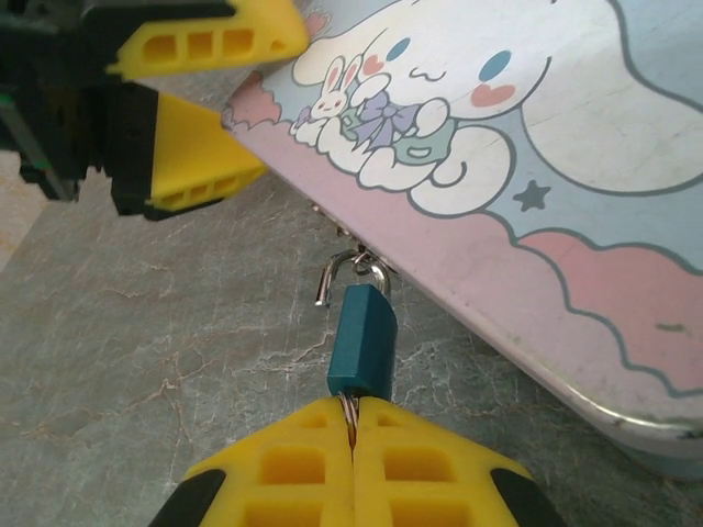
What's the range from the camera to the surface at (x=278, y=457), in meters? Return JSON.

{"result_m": 0.071}

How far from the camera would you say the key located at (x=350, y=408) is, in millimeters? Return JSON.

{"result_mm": 85}

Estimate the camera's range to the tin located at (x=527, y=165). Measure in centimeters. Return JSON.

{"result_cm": 7.4}

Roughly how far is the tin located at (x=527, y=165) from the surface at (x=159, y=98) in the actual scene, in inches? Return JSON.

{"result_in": 7.3}

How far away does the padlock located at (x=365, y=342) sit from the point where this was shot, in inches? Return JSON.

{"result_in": 3.9}

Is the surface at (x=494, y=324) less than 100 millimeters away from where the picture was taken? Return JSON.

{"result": true}

